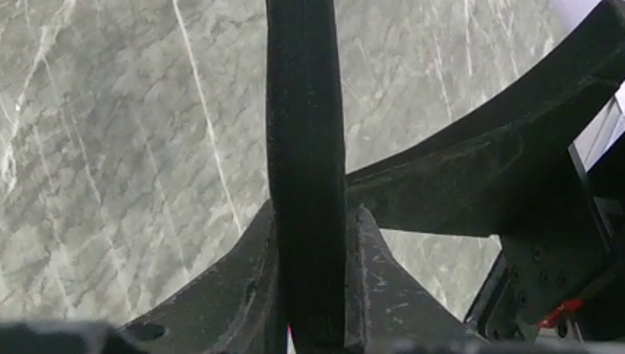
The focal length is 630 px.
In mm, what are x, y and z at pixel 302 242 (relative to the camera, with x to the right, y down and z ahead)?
(-1, 10, 102)

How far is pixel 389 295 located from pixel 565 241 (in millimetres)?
102

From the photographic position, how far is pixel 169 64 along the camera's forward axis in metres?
0.35

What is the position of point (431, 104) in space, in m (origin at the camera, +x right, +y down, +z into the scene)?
(0.098, -0.060, 0.506)

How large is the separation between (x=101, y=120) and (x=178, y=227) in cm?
7.0

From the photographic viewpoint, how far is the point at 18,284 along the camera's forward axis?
295 mm

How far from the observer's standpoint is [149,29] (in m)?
0.34

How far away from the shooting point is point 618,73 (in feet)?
0.56

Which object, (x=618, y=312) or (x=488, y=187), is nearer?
(x=618, y=312)

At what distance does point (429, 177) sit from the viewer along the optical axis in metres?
0.17

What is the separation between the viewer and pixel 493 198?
186 mm

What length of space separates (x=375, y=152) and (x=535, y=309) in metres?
0.29

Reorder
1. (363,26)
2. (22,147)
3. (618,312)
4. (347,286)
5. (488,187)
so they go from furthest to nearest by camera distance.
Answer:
(363,26) → (22,147) → (488,187) → (618,312) → (347,286)

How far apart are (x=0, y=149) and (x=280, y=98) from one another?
0.788 feet

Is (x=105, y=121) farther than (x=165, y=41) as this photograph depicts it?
No

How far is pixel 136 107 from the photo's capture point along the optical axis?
337mm

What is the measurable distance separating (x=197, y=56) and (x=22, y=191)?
121mm

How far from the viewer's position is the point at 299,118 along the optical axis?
93 millimetres

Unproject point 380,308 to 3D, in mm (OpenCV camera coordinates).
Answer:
(9, 18, 86)

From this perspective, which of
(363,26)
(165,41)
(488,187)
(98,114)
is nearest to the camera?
(488,187)

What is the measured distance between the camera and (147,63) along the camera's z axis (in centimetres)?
34.3

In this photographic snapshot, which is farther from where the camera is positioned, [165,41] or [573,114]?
[165,41]

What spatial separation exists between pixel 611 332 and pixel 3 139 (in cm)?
26.2
